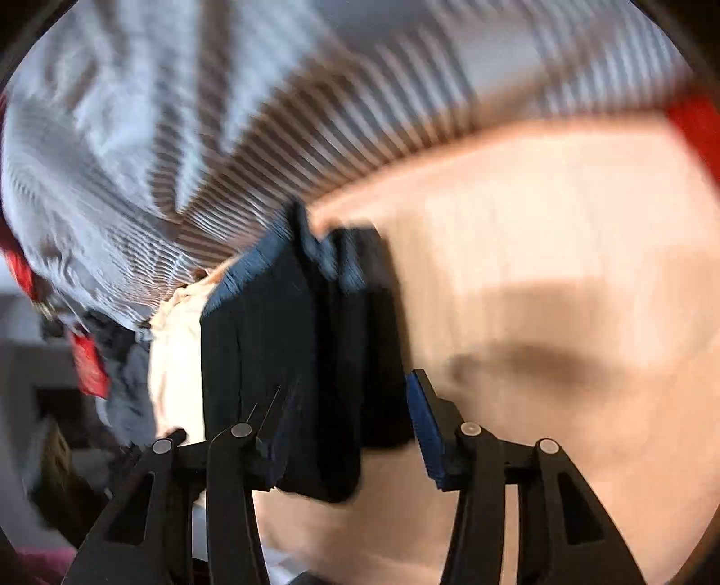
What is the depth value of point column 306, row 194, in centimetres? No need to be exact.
approximately 25 cm
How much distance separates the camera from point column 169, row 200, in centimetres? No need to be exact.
approximately 24 cm
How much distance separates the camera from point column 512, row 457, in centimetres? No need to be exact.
approximately 6 cm
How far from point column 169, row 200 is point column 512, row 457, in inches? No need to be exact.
approximately 14 in
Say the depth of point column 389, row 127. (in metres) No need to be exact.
approximately 0.17 m
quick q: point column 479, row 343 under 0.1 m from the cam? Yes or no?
no
